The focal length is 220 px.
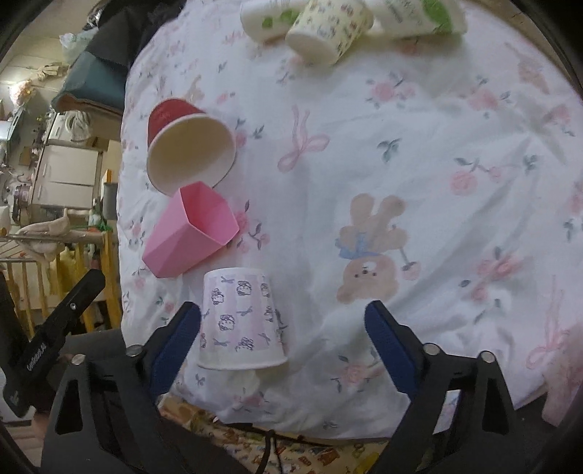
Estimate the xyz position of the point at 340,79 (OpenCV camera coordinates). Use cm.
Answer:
(5.3, -14.7, 15.9)

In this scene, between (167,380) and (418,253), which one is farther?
(418,253)

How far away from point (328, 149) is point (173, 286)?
0.22 m

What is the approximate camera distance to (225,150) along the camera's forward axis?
7.77 inches

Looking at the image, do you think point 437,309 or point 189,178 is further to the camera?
point 189,178

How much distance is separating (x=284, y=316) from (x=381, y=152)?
0.15m

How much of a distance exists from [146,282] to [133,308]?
51mm

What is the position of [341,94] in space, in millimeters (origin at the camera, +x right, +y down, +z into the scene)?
(52, -128, 159)

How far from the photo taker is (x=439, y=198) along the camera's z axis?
12.3cm

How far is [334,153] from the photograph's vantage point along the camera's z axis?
16.3 cm

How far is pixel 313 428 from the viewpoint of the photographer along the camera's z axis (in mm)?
148

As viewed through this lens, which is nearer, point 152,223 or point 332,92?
point 332,92

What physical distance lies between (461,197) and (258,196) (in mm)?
166

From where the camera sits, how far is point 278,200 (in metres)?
0.19

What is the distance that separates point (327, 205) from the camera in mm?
165

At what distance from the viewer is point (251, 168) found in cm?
20.3

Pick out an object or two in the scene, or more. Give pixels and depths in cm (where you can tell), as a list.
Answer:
- flowery sheet (419, 120): 13.0 cm
- small printed paper cup (242, 319)

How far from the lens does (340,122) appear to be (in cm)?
16.1
